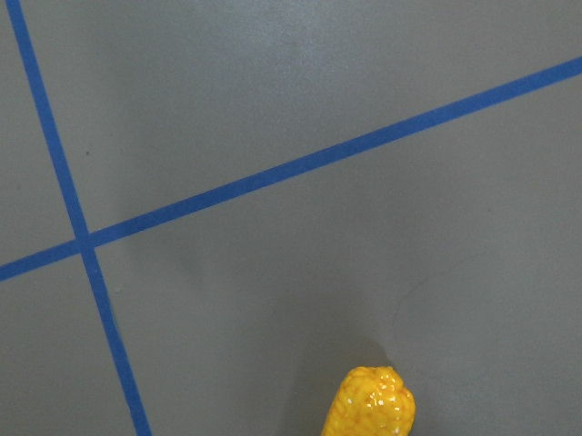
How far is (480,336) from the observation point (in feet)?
0.843

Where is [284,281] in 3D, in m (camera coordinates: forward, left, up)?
(0.269, 0.005, -0.041)

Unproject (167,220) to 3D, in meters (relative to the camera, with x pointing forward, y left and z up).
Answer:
(0.276, 0.081, -0.002)

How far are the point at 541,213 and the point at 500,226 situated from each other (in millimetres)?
26

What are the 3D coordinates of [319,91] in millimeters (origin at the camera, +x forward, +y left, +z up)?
(269, -18, 81)

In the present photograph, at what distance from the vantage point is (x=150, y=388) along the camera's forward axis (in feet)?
0.903

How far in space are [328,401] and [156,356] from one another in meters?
0.115

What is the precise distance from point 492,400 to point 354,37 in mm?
242

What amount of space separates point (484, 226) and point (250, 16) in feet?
0.659

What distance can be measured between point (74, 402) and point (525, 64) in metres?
0.364

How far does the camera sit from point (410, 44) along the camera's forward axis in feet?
0.869

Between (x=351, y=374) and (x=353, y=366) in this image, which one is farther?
(x=353, y=366)

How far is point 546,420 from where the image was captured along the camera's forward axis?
0.252m

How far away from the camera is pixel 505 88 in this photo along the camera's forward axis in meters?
0.259

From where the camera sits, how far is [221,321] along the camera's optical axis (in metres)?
0.272

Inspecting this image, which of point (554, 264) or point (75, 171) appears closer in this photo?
point (554, 264)

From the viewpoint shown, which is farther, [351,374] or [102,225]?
[102,225]

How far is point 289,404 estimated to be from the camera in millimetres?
267

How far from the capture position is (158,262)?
0.908ft

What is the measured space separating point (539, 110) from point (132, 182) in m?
0.263

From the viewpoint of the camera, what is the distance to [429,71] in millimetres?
263
